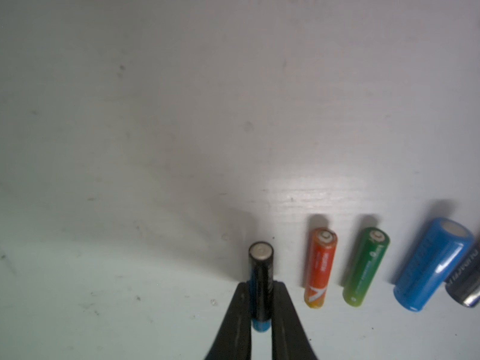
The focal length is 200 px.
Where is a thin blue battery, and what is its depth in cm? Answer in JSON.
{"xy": [445, 244], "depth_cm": 8.5}
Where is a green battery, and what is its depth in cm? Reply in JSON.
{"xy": [373, 240], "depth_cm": 8.5}
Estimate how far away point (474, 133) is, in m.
0.073
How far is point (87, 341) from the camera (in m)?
0.113
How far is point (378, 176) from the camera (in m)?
0.078
